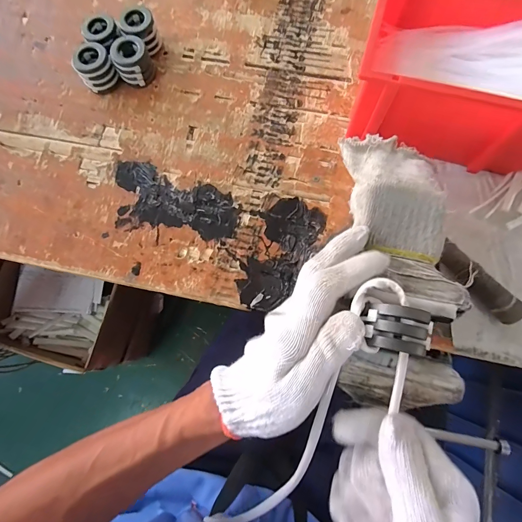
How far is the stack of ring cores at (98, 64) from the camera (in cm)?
42.8
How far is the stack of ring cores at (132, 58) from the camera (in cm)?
43.0
